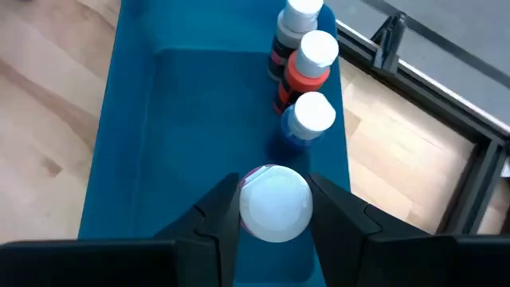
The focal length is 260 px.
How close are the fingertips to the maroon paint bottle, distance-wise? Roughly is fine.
0.02 m.
